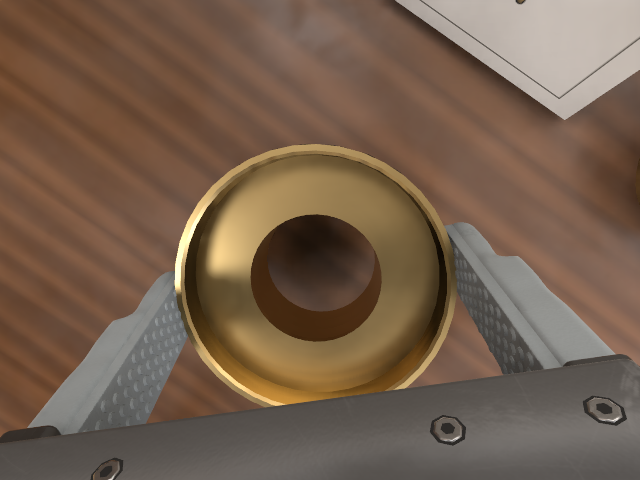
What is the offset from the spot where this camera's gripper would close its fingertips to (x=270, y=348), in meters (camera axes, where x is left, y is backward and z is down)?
(0.017, -0.003, 0.031)

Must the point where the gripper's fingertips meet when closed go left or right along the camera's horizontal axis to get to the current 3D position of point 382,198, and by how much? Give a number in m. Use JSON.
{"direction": "right", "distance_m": 0.024}

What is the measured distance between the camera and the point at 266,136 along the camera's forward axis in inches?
7.41

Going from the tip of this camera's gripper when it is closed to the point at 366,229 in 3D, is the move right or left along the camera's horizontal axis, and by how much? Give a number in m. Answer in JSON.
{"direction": "right", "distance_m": 0.019}

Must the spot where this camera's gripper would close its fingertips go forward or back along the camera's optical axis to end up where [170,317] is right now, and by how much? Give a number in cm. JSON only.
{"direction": "back", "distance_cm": 1.8}

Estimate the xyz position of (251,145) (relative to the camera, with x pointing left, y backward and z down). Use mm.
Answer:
(33, -189, -45)

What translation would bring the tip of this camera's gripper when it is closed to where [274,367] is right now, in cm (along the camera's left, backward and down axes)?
(1.6, -0.4, 3.9)

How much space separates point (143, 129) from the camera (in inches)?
7.53

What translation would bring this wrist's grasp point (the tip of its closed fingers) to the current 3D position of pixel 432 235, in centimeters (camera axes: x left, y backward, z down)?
(-4.3, 1.0, -1.3)

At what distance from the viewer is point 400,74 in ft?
0.591

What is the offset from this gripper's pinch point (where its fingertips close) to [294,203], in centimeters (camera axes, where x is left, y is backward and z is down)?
(0.7, 0.8, -2.5)

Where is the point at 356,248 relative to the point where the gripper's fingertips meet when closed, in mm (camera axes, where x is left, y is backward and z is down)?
(-20, -43, -8)

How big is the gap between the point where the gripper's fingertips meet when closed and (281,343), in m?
0.032

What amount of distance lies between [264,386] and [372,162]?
93 mm

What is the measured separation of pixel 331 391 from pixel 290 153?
93 mm

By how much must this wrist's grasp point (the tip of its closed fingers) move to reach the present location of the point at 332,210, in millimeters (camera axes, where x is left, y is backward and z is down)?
(-7, 8, -22)

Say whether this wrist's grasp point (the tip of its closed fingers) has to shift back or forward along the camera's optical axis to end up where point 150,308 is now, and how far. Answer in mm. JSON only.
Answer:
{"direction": "back", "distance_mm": 23}

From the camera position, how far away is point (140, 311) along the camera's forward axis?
0.127 m

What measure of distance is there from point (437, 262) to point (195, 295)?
9.1 centimetres

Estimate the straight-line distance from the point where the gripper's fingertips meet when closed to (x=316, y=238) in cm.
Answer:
4.5
